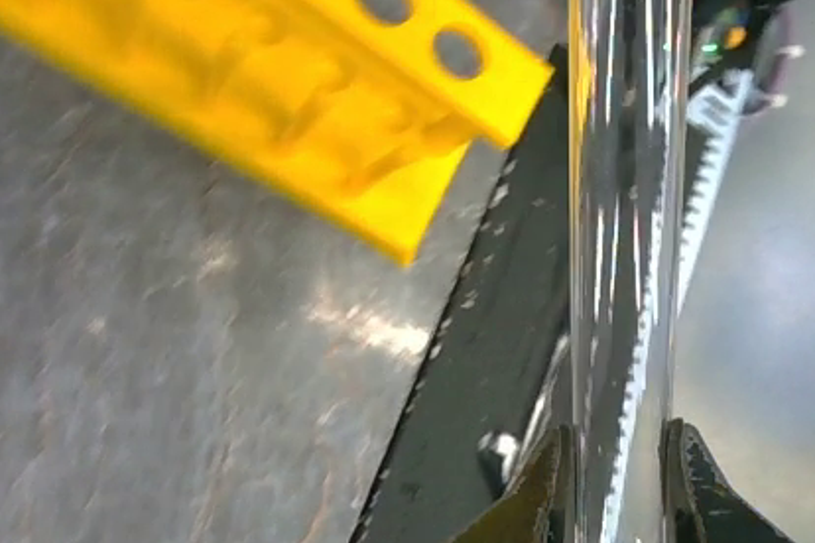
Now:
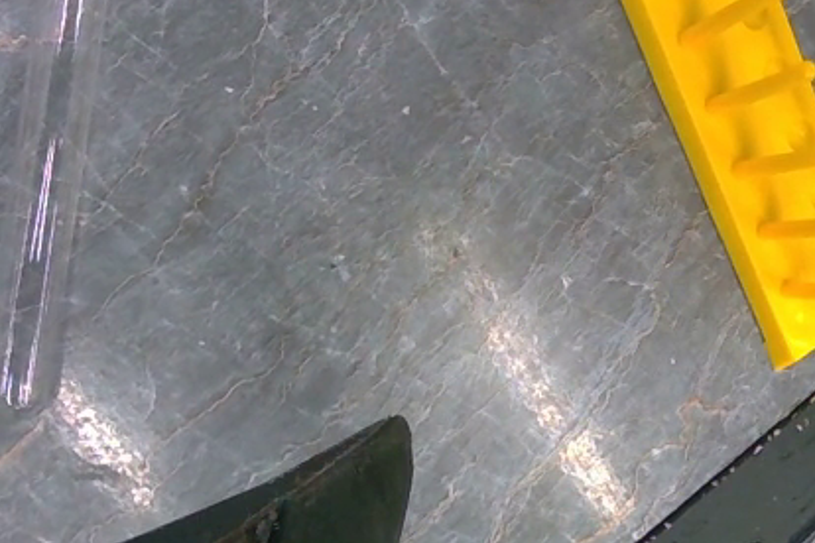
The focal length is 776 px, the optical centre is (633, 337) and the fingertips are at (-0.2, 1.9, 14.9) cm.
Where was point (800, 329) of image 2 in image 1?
[397, 215]
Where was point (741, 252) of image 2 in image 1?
[282, 183]
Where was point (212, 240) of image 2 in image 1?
out of view
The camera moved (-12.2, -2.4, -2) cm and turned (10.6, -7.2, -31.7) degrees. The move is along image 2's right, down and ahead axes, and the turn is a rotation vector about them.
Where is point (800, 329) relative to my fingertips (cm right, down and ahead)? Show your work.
Same point in image 1: (397, 215)
Lens distortion: small
Without the rotation = (397, 215) rotated by (-10.6, 7.2, 31.7) degrees = (556, 279)
Shift in x = 556 - 800 = -244 px
Pixels from centre = 556 - 633 = -77 px
Depth = (focal length * move right - pixels from centre * move ahead) / shift = (776 * (-12.2) - (-77) * (-2)) / (-244) = (-9467.2 - 154) / (-244) = -9621.2 / (-244) = 39.4 cm
Right of the camera = (x - centre x) * depth / focal length = (800 - 633) * 39.4 / 776 = 8.5 cm
Down from the camera = (y - centre y) * depth / focal length = (329 - 337) * 39.4 / 776 = -0.4 cm
Offset = (right, down, depth) - fingertips = (8.5, -0.4, 39.4) - (-0.2, 1.9, 14.9) = (8.7, -2.3, 24.5) cm
Between the fingers? no
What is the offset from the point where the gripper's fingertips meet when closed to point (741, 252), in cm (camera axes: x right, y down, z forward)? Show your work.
Same point in image 1: (282, 183)
Lens distortion: small
Without the rotation = (282, 183) rotated by (-10.6, 7.2, 31.7) degrees = (484, 202)
Shift in x = 484 - 741 = -257 px
Pixels from centre = 484 - 633 = -149 px
Depth = (focal length * move right - pixels from centre * move ahead) / shift = (776 * (-12.2) - (-149) * (-2)) / (-257) = (-9467.2 - 298) / (-257) = -9765.2 / (-257) = 38.0 cm
Right of the camera = (x - centre x) * depth / focal length = (741 - 633) * 38.0 / 776 = 5.3 cm
Down from the camera = (y - centre y) * depth / focal length = (252 - 337) * 38.0 / 776 = -4.2 cm
Offset = (right, down, depth) - fingertips = (5.3, -4.2, 38.0) - (-0.2, 1.9, 14.9) = (5.5, -6.1, 23.1) cm
Between the fingers? no
